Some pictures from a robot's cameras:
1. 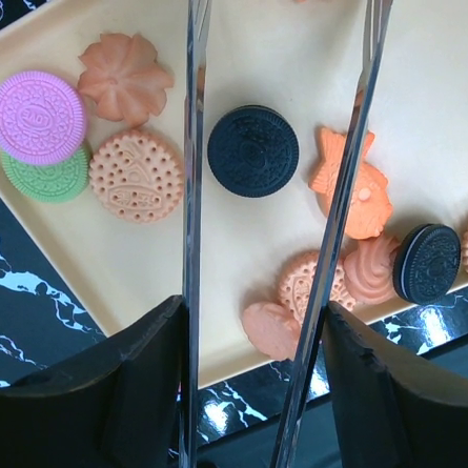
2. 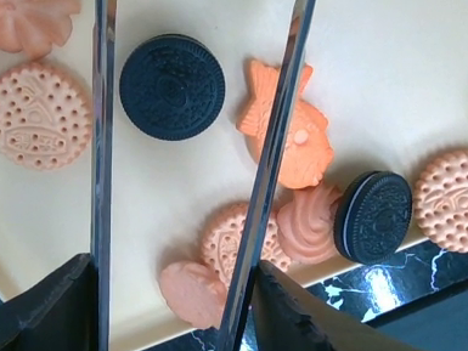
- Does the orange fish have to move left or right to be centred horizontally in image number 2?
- left
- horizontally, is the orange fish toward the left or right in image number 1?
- right
